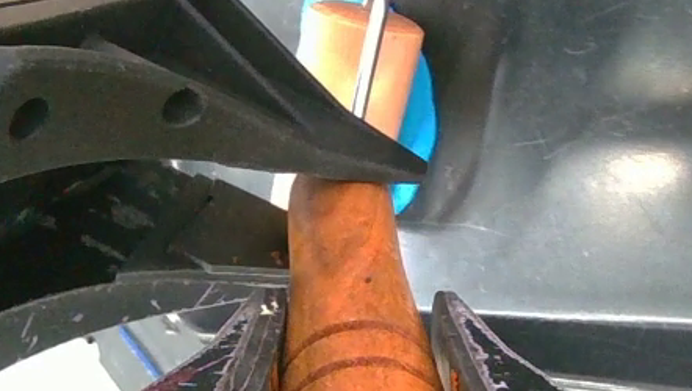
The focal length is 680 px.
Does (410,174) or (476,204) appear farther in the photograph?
(476,204)

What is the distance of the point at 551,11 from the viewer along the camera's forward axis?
0.689 ft

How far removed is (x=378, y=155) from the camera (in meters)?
0.175

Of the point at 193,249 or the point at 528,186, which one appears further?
the point at 528,186

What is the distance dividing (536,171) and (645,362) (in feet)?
0.231

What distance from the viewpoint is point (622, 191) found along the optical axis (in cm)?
20.8

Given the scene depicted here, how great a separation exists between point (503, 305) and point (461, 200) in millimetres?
42

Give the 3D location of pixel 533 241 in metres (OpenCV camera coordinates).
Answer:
(0.066, 0.016, 0.235)

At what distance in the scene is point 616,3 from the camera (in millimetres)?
196

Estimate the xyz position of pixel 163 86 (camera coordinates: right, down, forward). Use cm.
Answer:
(-3.3, -2.0, 12.6)

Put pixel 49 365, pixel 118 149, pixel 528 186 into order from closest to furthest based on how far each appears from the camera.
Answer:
pixel 118 149
pixel 528 186
pixel 49 365

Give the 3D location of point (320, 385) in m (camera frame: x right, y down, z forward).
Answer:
(-0.004, 0.030, 0.106)

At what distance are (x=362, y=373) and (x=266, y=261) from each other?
80 millimetres

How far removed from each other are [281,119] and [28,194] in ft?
0.192

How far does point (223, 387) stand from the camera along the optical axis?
0.301 ft

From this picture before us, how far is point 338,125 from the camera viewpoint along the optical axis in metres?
0.173

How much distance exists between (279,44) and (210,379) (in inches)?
4.30

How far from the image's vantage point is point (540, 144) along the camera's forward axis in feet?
0.735

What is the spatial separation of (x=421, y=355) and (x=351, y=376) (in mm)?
15

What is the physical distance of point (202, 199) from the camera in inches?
7.62

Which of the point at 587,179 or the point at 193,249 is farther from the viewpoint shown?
the point at 587,179

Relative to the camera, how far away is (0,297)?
0.137m

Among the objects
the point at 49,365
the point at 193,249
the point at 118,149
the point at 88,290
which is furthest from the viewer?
the point at 49,365
